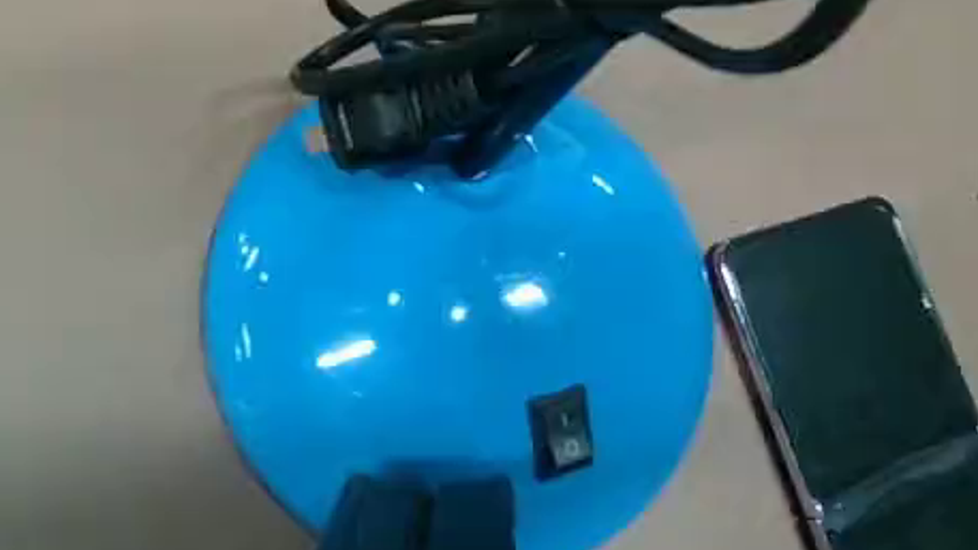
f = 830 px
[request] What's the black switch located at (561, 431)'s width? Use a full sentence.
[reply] Width-wise, the black switch located at (561, 431) comes in at 0.5 inches.
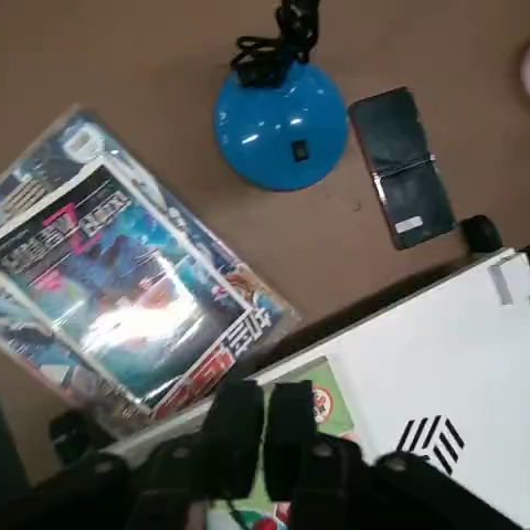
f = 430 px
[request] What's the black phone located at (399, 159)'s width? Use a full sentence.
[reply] Width-wise, the black phone located at (399, 159) comes in at 2.9 inches.
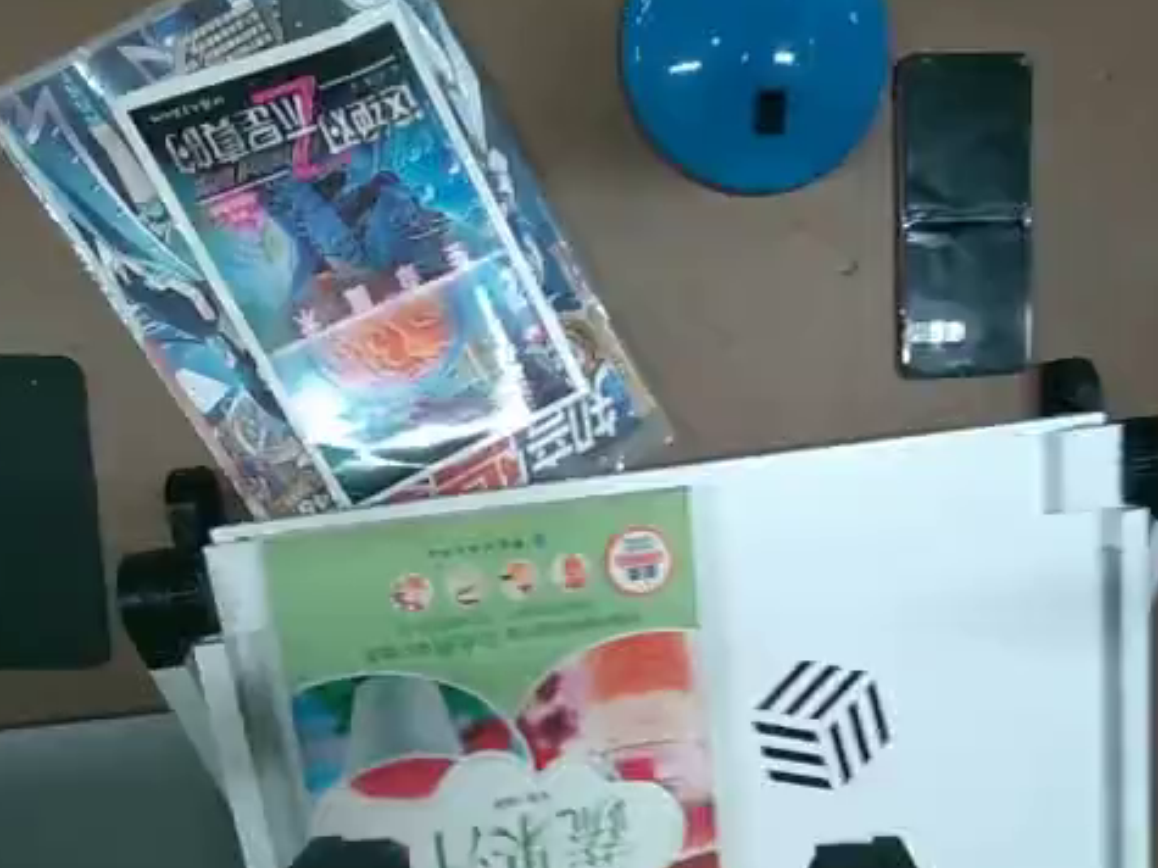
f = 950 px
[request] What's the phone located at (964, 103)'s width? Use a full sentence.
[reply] Width-wise, the phone located at (964, 103) comes in at 2.9 inches.
